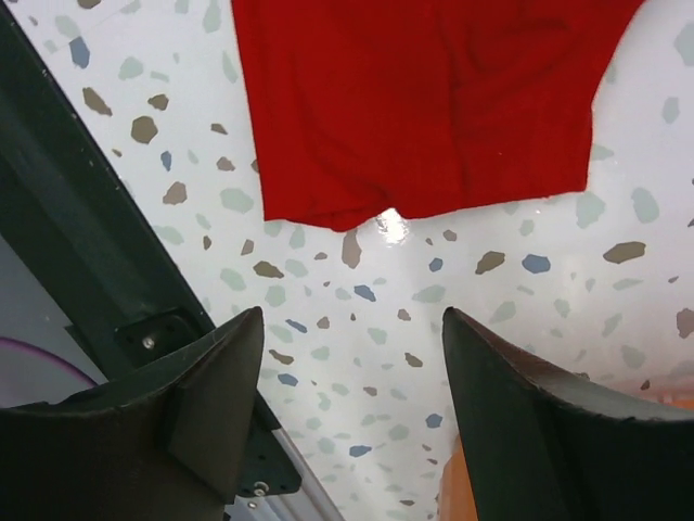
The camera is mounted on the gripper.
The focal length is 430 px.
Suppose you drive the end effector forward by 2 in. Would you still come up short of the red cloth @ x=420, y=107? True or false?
true
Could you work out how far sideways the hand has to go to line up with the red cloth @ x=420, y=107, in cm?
right 3.2 cm
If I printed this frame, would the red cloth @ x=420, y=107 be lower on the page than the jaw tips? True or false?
false
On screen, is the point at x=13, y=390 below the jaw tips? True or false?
true
